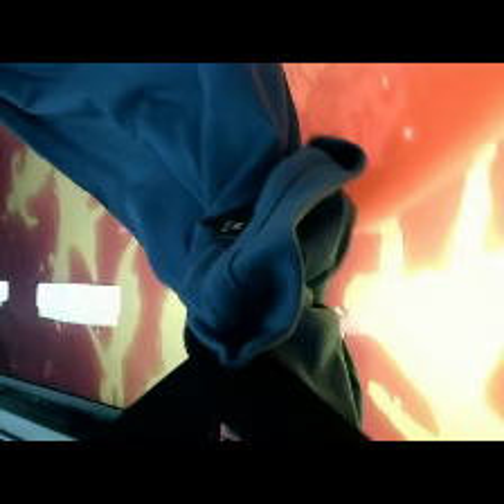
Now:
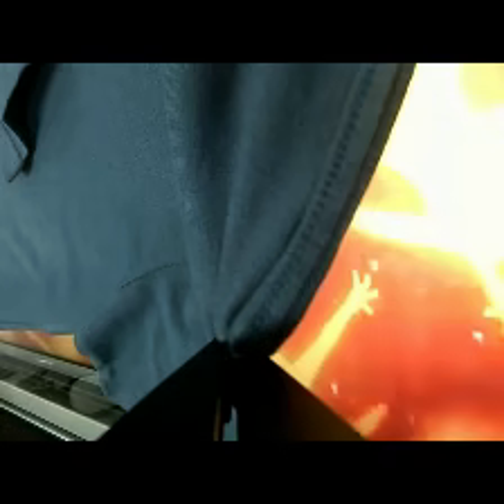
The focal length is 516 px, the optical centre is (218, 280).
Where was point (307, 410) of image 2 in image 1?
on the gripper
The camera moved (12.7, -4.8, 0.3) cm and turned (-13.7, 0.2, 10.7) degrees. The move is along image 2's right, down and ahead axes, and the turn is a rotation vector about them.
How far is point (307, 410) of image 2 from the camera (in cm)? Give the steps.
Same point in image 1: it moves with the camera, so can't triangulate
Estimated depth: about 11.2 cm
